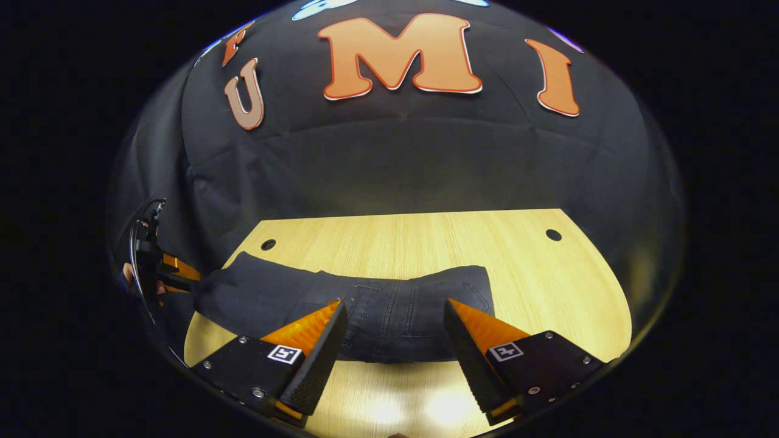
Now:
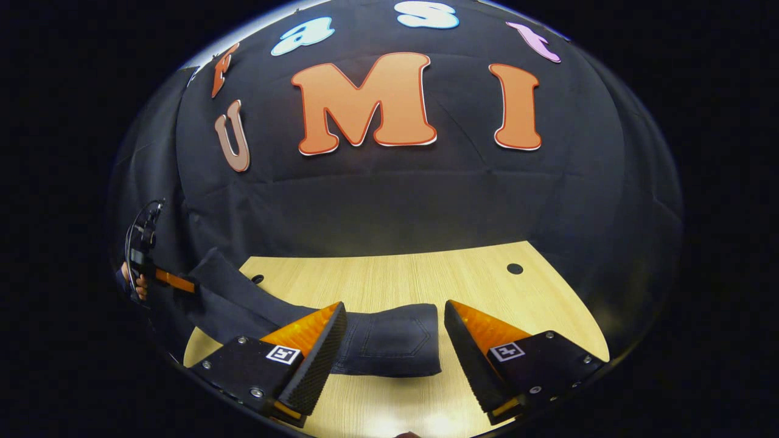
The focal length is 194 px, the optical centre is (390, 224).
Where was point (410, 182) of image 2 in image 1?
[451, 131]
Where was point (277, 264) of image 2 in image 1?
[291, 226]
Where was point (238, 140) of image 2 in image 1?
[252, 96]
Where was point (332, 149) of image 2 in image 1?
[364, 92]
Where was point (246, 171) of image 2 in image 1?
[259, 126]
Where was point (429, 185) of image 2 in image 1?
[471, 136]
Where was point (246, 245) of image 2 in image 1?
[256, 209]
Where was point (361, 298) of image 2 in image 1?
[393, 262]
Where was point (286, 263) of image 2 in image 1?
[302, 224]
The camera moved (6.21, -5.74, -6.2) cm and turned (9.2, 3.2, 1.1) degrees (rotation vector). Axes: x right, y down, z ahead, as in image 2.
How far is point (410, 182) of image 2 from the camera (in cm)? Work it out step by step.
In image 1: (451, 131)
Lens distortion: too large to triangulate
Depth ~ 48.5 cm
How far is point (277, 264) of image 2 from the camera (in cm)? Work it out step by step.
In image 1: (291, 226)
Lens distortion: too large to triangulate
Depth ~ 62.9 cm
